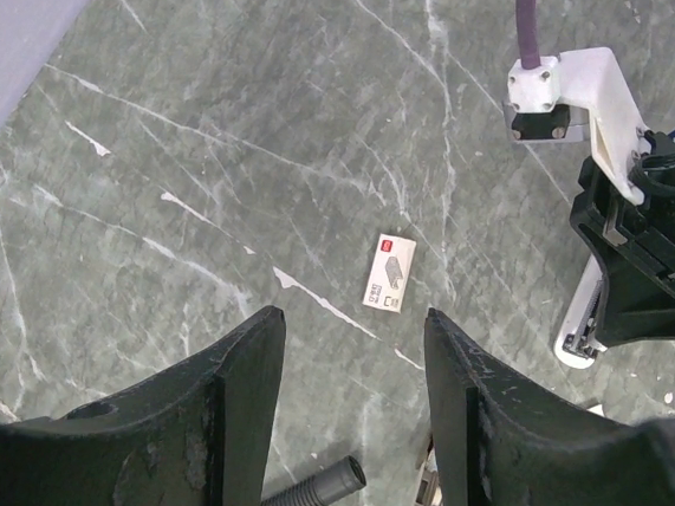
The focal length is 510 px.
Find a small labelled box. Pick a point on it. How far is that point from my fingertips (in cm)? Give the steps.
Where the fingertips would meet: pixel (352, 317), depth: about 14.9 cm
Small labelled box: pixel (394, 248), depth: about 37.5 cm
Ahead = object depth - fingertip depth = 37.5 - 14.9 = 22.6 cm
Right of the fingertips: about 2.1 cm
Down from the fingertips: about -2.4 cm
Straight-line distance = sqrt(ahead^2 + right^2 + down^2) = sqrt(22.6^2 + 2.1^2 + (-2.4)^2) = 22.8 cm
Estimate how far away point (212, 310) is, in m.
0.406
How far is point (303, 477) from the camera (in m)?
0.388
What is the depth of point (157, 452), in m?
0.063
